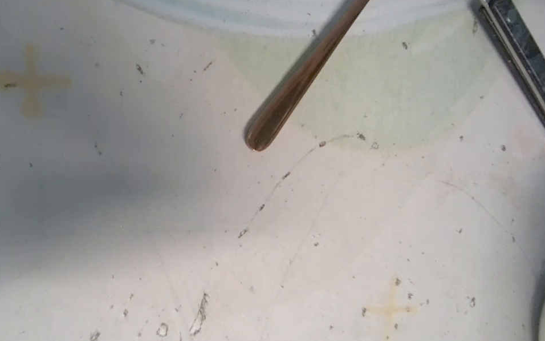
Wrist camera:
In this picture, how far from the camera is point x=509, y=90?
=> 22.8 centimeters
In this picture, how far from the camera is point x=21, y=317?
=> 12.4 centimeters
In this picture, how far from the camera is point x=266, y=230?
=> 16.6 centimeters
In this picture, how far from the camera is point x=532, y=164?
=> 23.9 centimeters
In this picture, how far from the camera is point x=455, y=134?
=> 21.2 centimeters
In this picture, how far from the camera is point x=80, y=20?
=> 12.7 centimeters
